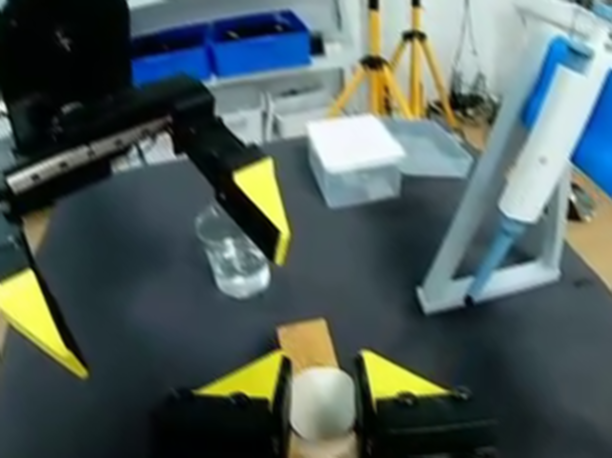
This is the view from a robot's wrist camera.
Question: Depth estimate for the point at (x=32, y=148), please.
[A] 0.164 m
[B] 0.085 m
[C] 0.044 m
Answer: [A]

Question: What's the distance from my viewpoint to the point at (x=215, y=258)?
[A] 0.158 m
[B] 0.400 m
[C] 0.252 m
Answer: [B]

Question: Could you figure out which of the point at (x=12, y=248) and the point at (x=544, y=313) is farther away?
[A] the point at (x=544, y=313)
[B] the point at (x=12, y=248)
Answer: [A]

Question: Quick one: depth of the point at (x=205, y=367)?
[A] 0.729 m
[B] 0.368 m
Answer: [B]

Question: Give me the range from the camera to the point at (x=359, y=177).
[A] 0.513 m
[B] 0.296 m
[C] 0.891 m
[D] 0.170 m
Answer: [A]

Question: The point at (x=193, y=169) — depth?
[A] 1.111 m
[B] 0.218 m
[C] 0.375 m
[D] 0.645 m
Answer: [D]

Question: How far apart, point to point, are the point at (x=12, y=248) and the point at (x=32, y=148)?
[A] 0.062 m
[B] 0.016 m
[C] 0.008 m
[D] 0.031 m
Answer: [A]

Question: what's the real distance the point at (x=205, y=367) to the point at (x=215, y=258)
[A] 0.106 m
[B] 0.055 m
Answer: [A]

